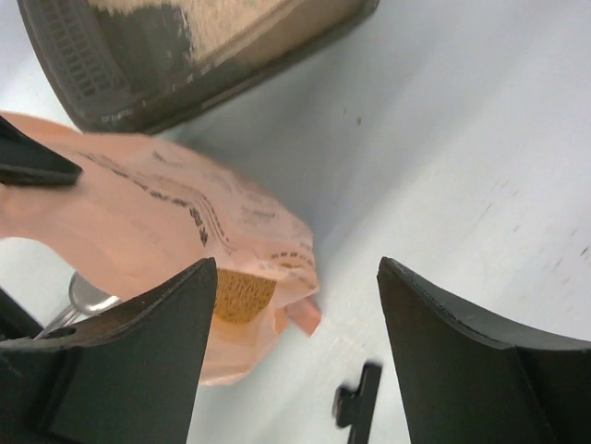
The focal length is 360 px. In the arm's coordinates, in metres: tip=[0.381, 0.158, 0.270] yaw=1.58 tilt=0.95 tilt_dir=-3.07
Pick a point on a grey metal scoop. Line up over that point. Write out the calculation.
Grey metal scoop: at (89, 301)
Where the gripper would land: (321, 253)
Error right in the picture ≈ -0.253 m
Error up in the picture ≈ -0.050 m
Picture right, in the arm's axes = (cos(yaw), sin(yaw)) = (cos(1.58), sin(1.58)) = (-0.009, 1.000)
Picture up, in the arm's axes = (-sin(yaw), cos(yaw)) = (-1.000, -0.009)
Move = error right * picture right + error up * picture up = -0.253 * (-0.009, 1.000) + (-0.050) * (-1.000, -0.009) = (0.052, -0.253) m
New position = tip + move = (0.381, 0.158) + (0.052, -0.253) = (0.433, -0.095) m
Distance to move = sqrt(0.052^2 + (-0.253)^2) = 0.258 m
Lined up already (within 0.02 m)? 0.258 >= 0.02, so no
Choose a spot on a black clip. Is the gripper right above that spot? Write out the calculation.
Black clip: at (354, 406)
Where the gripper would land: (321, 253)
Error right in the picture ≈ 0.033 m
Error up in the picture ≈ -0.165 m
Picture right, in the arm's axes = (cos(yaw), sin(yaw)) = (cos(1.58), sin(1.58)) = (-0.009, 1.000)
Picture up, in the arm's axes = (-sin(yaw), cos(yaw)) = (-1.000, -0.009)
Move = error right * picture right + error up * picture up = 0.033 * (-0.009, 1.000) + (-0.165) * (-1.000, -0.009) = (0.165, 0.034) m
New position = tip + move = (0.381, 0.158) + (0.165, 0.034) = (0.546, 0.192) m
Distance to move = sqrt(0.165^2 + 0.034^2) = 0.168 m
Lined up (within 0.02 m)? 0.168 >= 0.02, so no
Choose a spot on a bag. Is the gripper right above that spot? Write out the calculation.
Bag: at (150, 208)
Where the gripper would land: (321, 253)
Error right in the picture ≈ -0.087 m
Error up in the picture ≈ 0.030 m
Picture right, in the arm's axes = (cos(yaw), sin(yaw)) = (cos(1.58), sin(1.58)) = (-0.009, 1.000)
Picture up, in the arm's axes = (-sin(yaw), cos(yaw)) = (-1.000, -0.009)
Move = error right * picture right + error up * picture up = -0.087 * (-0.009, 1.000) + 0.030 * (-1.000, -0.009) = (-0.029, -0.087) m
New position = tip + move = (0.381, 0.158) + (-0.029, -0.087) = (0.352, 0.071) m
Distance to move = sqrt((-0.029)^2 + (-0.087)^2) = 0.092 m
Lined up (within 0.02 m)? 0.092 >= 0.02, so no
